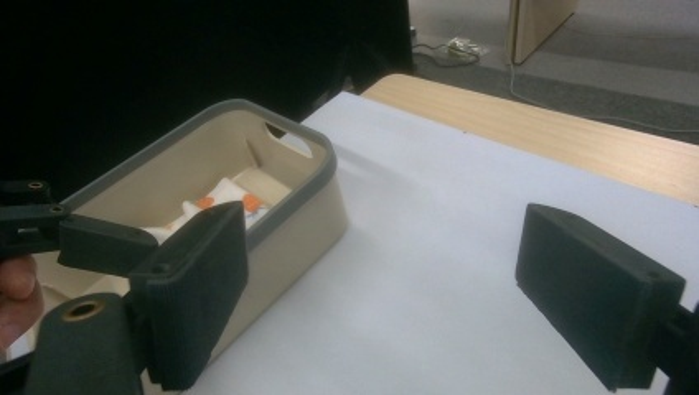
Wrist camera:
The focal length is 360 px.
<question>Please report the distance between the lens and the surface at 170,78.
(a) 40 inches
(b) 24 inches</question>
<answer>(a) 40 inches</answer>
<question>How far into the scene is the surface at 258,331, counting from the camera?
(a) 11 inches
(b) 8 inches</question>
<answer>(a) 11 inches</answer>
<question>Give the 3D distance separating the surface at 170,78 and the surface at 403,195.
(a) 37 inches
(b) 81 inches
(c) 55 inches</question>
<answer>(a) 37 inches</answer>
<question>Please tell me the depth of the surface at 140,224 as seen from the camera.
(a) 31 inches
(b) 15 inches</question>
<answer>(b) 15 inches</answer>
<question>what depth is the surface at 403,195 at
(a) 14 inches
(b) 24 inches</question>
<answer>(a) 14 inches</answer>
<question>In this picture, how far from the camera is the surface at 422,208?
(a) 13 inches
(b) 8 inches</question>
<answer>(a) 13 inches</answer>
